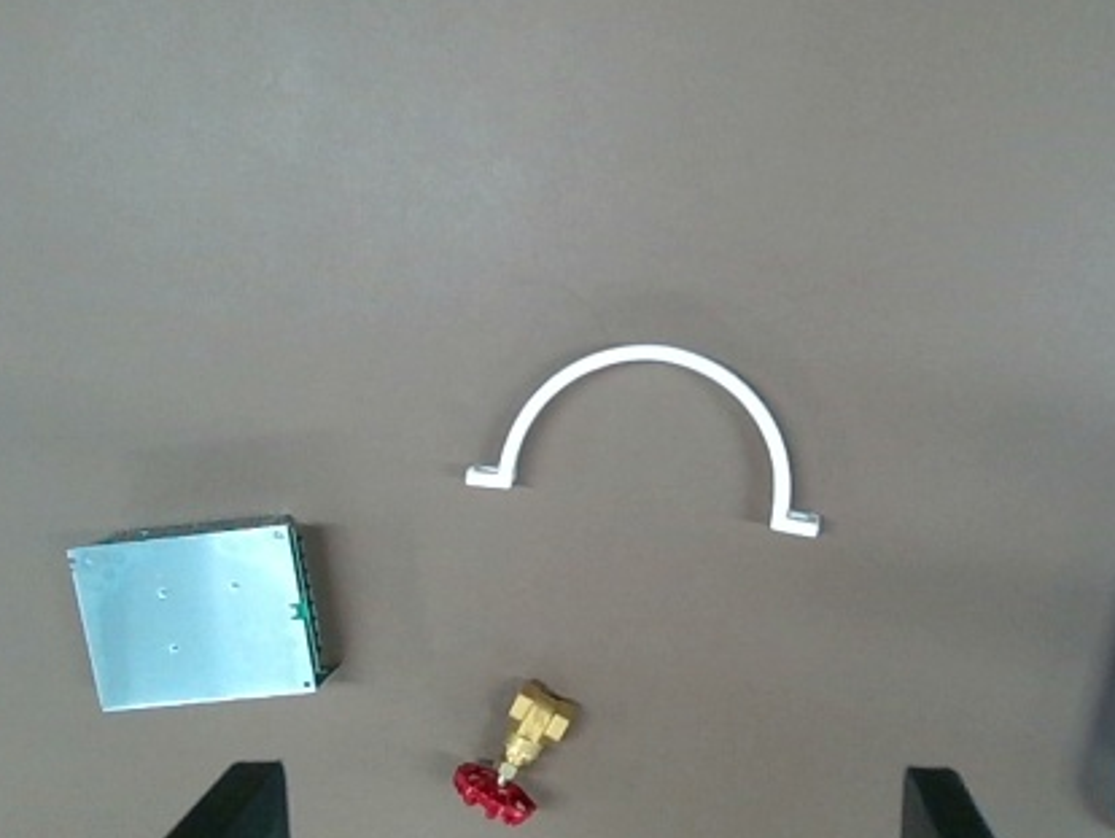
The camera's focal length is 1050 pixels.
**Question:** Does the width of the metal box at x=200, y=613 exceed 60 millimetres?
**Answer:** Yes.

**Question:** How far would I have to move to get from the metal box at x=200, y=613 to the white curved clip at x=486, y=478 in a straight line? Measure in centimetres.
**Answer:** About 18.0 centimetres.

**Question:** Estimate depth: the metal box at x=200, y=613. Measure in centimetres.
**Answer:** About 58.8 centimetres.

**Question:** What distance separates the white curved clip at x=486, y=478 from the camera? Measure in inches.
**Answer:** About 22.9 inches.

